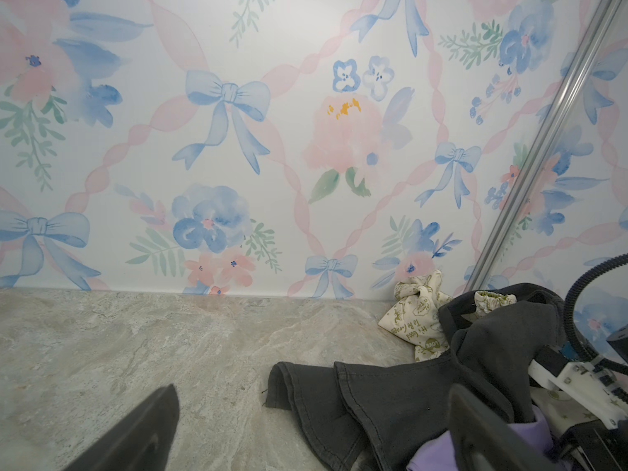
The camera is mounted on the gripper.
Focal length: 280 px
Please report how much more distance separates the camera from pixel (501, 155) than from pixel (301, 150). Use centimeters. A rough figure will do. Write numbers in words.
eighteen centimetres
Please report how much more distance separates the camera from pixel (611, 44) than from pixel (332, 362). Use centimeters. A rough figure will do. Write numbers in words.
seventeen centimetres
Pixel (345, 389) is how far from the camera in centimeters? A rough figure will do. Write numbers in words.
forty-two centimetres
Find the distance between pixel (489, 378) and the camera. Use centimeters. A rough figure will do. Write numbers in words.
forty-one centimetres
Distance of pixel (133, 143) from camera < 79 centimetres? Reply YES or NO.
YES
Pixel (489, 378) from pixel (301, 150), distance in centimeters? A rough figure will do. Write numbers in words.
forty-nine centimetres
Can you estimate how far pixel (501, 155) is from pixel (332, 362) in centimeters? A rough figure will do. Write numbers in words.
sixty-eight centimetres
